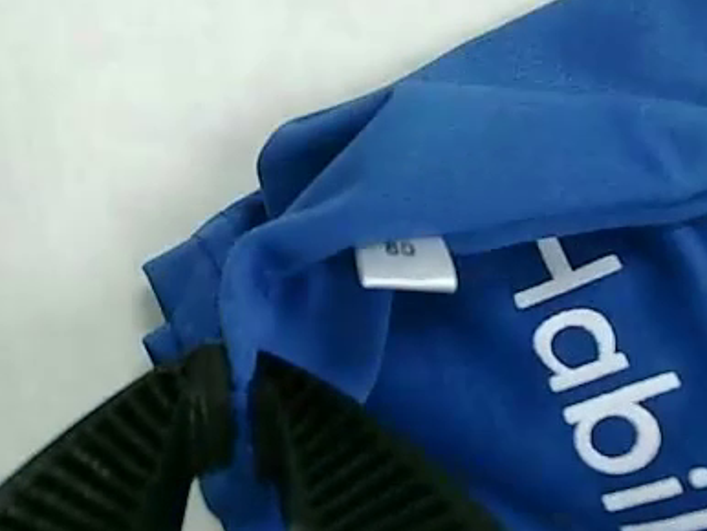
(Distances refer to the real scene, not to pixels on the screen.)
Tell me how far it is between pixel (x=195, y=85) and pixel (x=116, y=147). It's about 2.2 cm.
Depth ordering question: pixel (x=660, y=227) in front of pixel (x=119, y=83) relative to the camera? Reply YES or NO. YES
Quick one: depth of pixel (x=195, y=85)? Somewhere near 17.6 cm.
